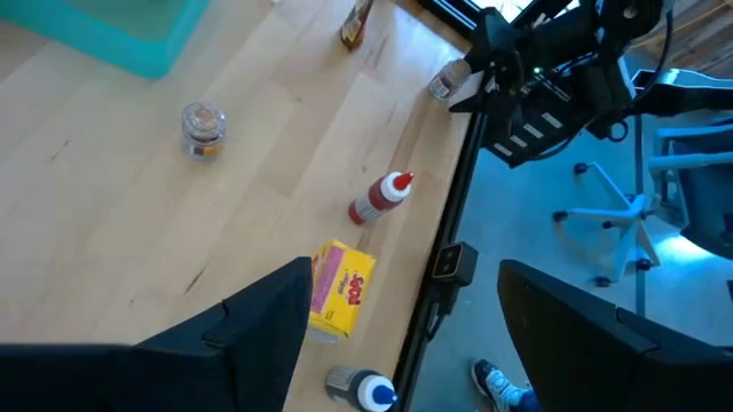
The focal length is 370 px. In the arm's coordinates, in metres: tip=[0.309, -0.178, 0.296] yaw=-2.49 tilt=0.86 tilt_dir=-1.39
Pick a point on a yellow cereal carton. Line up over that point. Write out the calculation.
Yellow cereal carton: at (341, 264)
Where the gripper would land: (237, 334)
Error right in the image ≈ 0.052 m
Error up in the image ≈ 0.046 m
Image right, in the arm's axes = (cos(yaw), sin(yaw)) = (cos(-2.49), sin(-2.49)) = (-0.795, -0.606)
Image up, in the arm's axes = (-sin(yaw), cos(yaw)) = (0.606, -0.795)
Move = error right * image right + error up * image up = 0.052 * (-0.795, -0.606) + 0.046 * (0.606, -0.795) = (-0.013, -0.068) m
Goal = tip + move = (0.309, -0.178) + (-0.013, -0.068) = (0.296, -0.246) m
Distance to move = sqrt((-0.013)^2 + (-0.068)^2) = 0.069 m
Lined up already (within 0.02 m)? 0.069 >= 0.02, so no
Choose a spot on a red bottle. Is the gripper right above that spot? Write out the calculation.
Red bottle: at (387, 192)
Where the gripper would land: (237, 334)
Error right in the image ≈ 0.112 m
Error up in the image ≈ 0.133 m
Image right, in the arm's axes = (cos(yaw), sin(yaw)) = (cos(-2.49), sin(-2.49)) = (-0.795, -0.606)
Image up, in the arm's axes = (-sin(yaw), cos(yaw)) = (0.606, -0.795)
Move = error right * image right + error up * image up = 0.112 * (-0.795, -0.606) + 0.133 * (0.606, -0.795) = (-0.008, -0.174) m
Goal = tip + move = (0.309, -0.178) + (-0.008, -0.174) = (0.301, -0.352) m
Distance to move = sqrt((-0.008)^2 + (-0.174)^2) = 0.174 m
Lined up (within 0.02 m)? 0.174 >= 0.02, so no
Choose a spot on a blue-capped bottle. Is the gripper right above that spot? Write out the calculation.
Blue-capped bottle: at (360, 387)
Where the gripper would land: (237, 334)
Error right in the image ≈ 0.089 m
Error up in the image ≈ -0.044 m
Image right, in the arm's axes = (cos(yaw), sin(yaw)) = (cos(-2.49), sin(-2.49)) = (-0.795, -0.606)
Image up, in the arm's axes = (-sin(yaw), cos(yaw)) = (0.606, -0.795)
Move = error right * image right + error up * image up = 0.089 * (-0.795, -0.606) + (-0.044) * (0.606, -0.795) = (-0.097, -0.019) m
Goal = tip + move = (0.309, -0.178) + (-0.097, -0.019) = (0.212, -0.197) m
Distance to move = sqrt((-0.097)^2 + (-0.019)^2) = 0.099 m
Lined up (within 0.02 m)? 0.099 >= 0.02, so no
